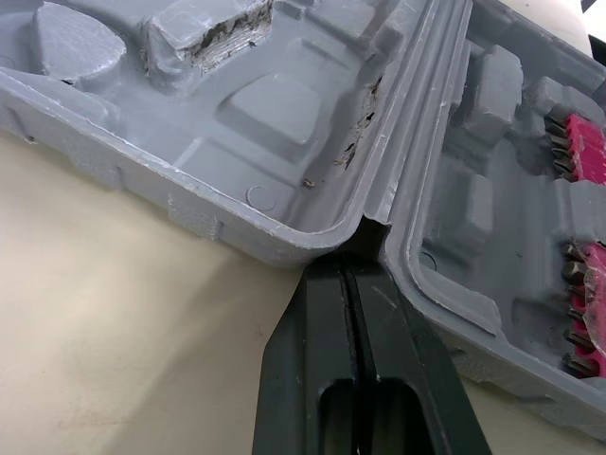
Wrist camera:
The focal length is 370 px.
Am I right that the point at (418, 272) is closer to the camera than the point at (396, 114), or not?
yes
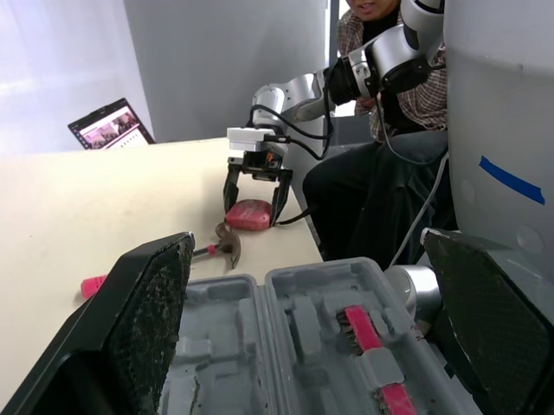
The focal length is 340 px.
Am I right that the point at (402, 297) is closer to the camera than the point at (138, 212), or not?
yes
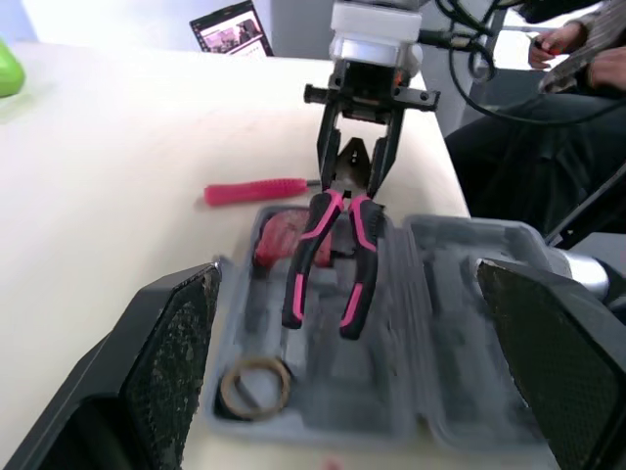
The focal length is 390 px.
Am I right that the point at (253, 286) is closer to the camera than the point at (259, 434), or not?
no
